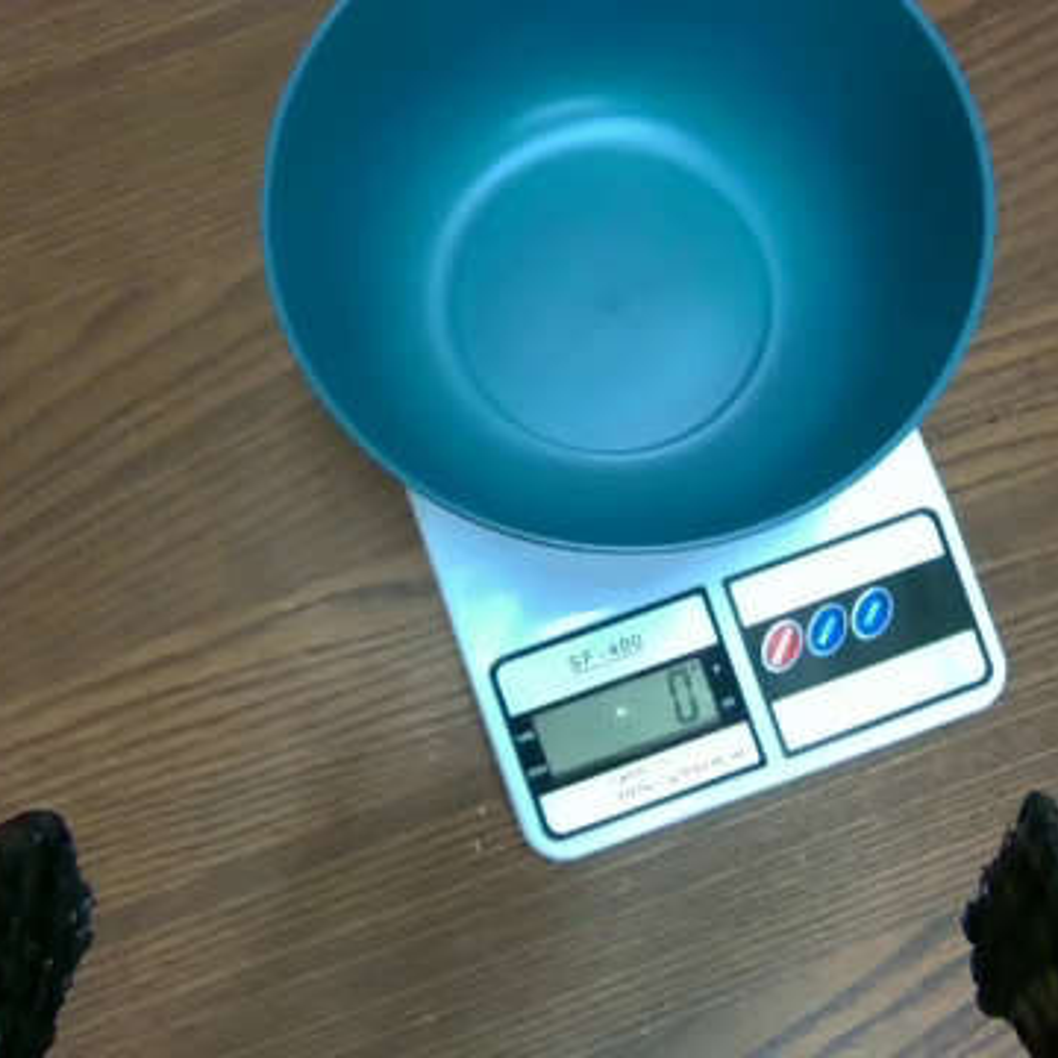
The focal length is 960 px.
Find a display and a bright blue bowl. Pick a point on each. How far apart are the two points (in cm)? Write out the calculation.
Display: at (627, 718), depth ≈ 28.1 cm
Bright blue bowl: at (636, 204), depth ≈ 28.6 cm
Offset across the image ≈ 15.3 cm
Depth offset = 28.6 − 28.1 = 0.5 cm
Distance = √(offset across the image² + depth offset²) = √(15.3² + 0.5²) = 15.3 cm
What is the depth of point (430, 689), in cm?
30.0
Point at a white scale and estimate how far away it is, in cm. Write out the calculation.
Location: (695, 674)
Edges: (474, 685), (952, 520)
Apparent size = √((952 − 474)² + (685 − 520)²) = 506 px
Real size ≈ 15.2 cm
Depth = focal length × real size ÷ apparent size = 960 × 15.2 ÷ 506 = 28.8 cm
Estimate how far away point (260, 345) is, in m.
0.32
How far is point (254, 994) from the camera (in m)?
0.28
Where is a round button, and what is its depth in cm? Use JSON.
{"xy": [877, 601], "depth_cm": 28.5}
